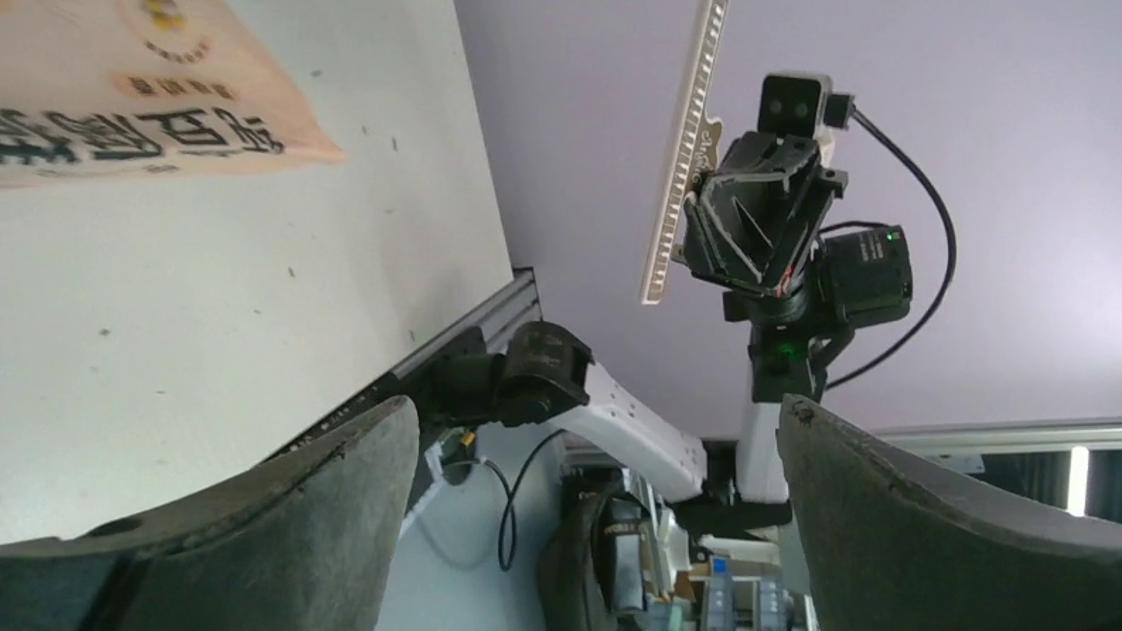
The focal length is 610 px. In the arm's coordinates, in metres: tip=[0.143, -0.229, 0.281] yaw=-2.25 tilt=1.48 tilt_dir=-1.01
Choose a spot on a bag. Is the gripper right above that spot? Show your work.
Bag: pixel (147, 91)
Where the gripper would land: left of the picture
Error right in the picture ≈ -0.012 m, after correcting for the viewing angle (in raw pixels, the point is right of the landing spot)
Error up in the picture ≈ 0.131 m
Picture right, in the arm's axes = (cos(yaw), sin(yaw)) = (cos(-2.25), sin(-2.25)) = (-0.628, -0.778)
Picture up, in the arm's axes = (-sin(yaw), cos(yaw)) = (0.778, -0.628)
Move = error right × picture right + error up × picture up = -0.012 × (-0.628, -0.778) + 0.131 × (0.778, -0.628) = (0.109, -0.073) m
New position = tip + move = (0.143, -0.229) + (0.109, -0.073) = (0.252, -0.302) m
Length of the move = √(0.109² + (-0.073)²) = 0.131 m
Lined up (within 0.02 m)? 0.131 ≥ 0.02, so no
